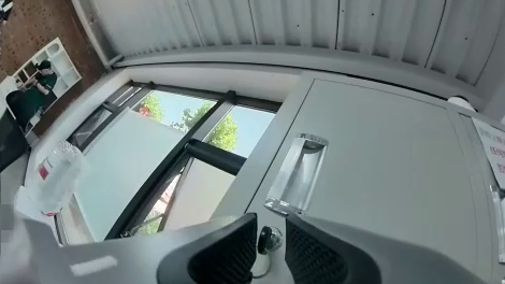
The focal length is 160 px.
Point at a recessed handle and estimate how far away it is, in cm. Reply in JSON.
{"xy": [294, 176], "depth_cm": 17.0}
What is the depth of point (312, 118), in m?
0.226
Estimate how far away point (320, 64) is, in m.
1.106
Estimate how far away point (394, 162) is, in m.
0.159
